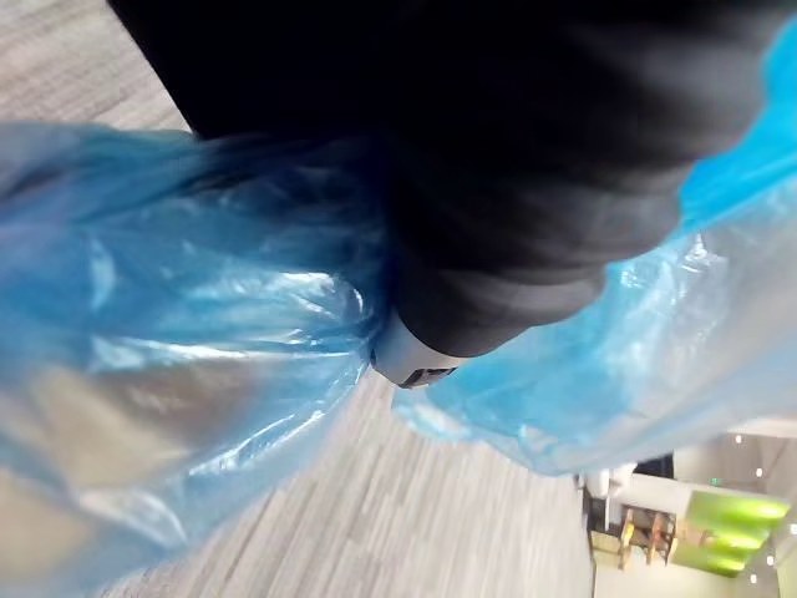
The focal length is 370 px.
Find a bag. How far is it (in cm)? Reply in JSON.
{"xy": [192, 299], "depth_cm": 8.5}
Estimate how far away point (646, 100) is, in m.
0.040
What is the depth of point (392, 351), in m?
0.093
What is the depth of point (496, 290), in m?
0.066
